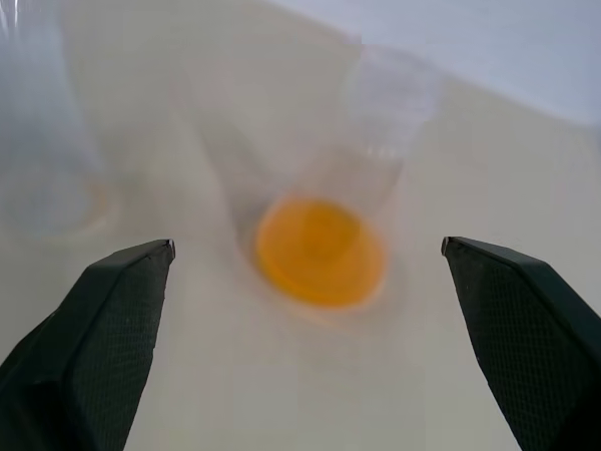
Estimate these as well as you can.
**Question:** Tell me the distance from the viewpoint to the surface at column 113, row 293. Report lengths in m. A rough figure will do. Answer in a sentence.
**Answer:** The depth is 0.07m.

**Question:** Compute the depth of the surface at column 599, row 325 in camera coordinates. Report lengths in m. A rough figure will do. Answer in a sentence.
**Answer:** I'd say 0.06m.

**Question:** does the surface at column 492, row 257 sit further than 0.2m away from the lens
Write 1 for yes and 0 for no.
**Answer:** 0

**Question:** Tell me how far into the scene the surface at column 130, row 264 sits, measured from the camera. Report lengths in m. A rough figure will do. Tell me briefly.
**Answer:** Roughly 0.08m.

**Question:** How far off is the surface at column 106, row 282 from whoever took this picture? Report lengths in m. A rough figure will do. Answer in a sentence.
**Answer:** That's 0.07m.

**Question:** Where along the depth axis is the surface at column 540, row 293, counting from the camera? Report lengths in m. A rough figure will do. Answer in a sentence.
**Answer:** The surface at column 540, row 293 sits about 0.07m away.

**Question:** How far from the camera would you say the surface at column 130, row 326 is? Report lengths in m. A rough figure will do. Tell me briefly.
**Answer:** 0.07m, roughly.

